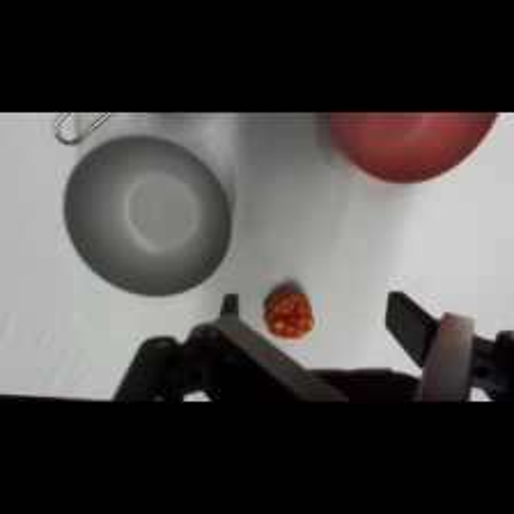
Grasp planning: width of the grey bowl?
17.8 cm
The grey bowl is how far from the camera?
35.2 cm
